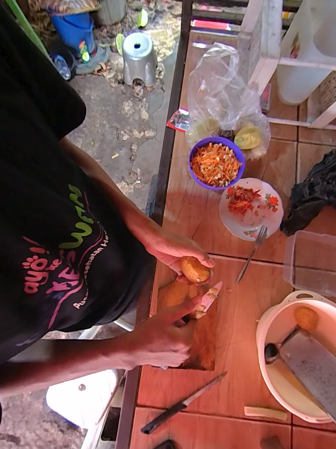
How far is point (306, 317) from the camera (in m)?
0.481
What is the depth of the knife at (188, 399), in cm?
46.9
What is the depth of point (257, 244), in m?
0.534
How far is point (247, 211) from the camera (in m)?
0.542
